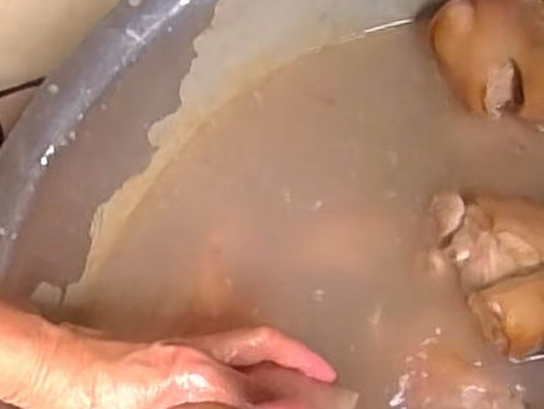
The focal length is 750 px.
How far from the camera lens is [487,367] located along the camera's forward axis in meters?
0.398

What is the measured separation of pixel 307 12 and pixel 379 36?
59 mm

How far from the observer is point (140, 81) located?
41.4 cm

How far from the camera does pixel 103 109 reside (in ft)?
1.316

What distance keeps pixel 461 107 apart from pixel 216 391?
0.760 ft

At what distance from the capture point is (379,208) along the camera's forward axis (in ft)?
1.441

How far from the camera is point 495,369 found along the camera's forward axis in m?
0.397

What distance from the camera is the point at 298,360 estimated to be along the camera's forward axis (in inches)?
15.00

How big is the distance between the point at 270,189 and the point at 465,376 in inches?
6.04

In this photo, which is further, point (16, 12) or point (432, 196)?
point (16, 12)

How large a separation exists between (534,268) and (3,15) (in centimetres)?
45.3

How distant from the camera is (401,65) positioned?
0.469m

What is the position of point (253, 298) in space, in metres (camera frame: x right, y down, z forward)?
(-0.011, 0.054, 0.427)

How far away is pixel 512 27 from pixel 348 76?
10.2 cm

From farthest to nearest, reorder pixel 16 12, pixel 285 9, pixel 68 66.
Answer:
pixel 16 12, pixel 285 9, pixel 68 66

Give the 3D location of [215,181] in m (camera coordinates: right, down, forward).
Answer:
(-0.034, -0.014, 0.455)

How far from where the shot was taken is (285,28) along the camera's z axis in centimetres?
44.3

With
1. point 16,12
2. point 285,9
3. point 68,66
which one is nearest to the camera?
point 68,66

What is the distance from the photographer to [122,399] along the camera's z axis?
0.328m

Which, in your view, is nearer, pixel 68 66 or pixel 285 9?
pixel 68 66

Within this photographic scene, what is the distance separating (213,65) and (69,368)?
200mm

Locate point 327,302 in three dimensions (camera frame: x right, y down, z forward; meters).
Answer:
(0.031, 0.055, 0.423)

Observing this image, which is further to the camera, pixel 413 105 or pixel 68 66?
pixel 413 105
